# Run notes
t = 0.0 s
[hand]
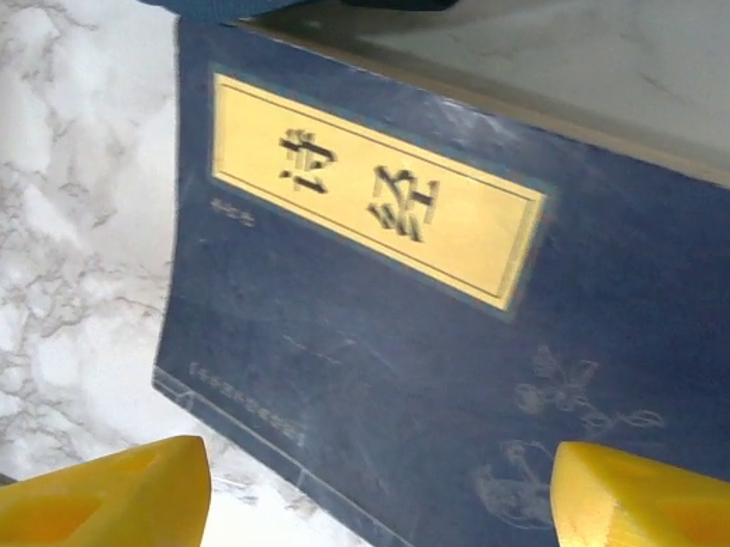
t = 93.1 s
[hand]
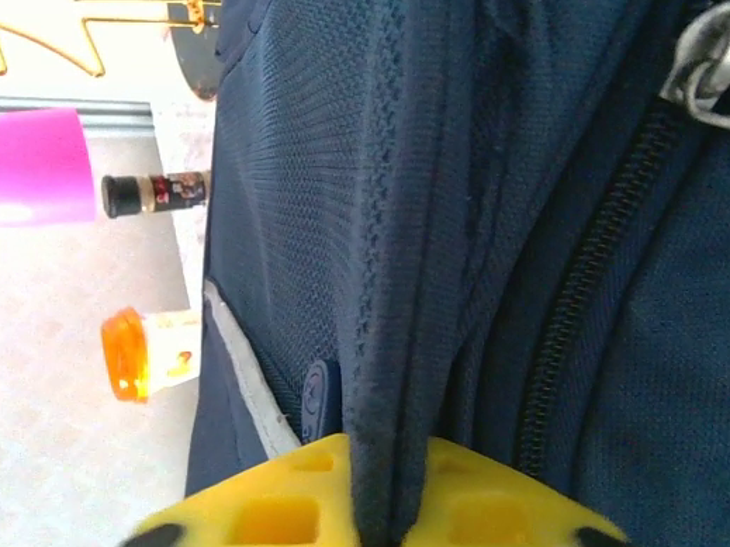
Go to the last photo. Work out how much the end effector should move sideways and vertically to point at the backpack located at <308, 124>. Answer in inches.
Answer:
Left by 0.6 inches, up by 2.0 inches.
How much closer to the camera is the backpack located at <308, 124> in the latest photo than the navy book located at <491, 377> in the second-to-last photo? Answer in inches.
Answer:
1.1 inches.
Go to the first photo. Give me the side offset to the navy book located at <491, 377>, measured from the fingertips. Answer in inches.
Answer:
Right by 1.0 inches.
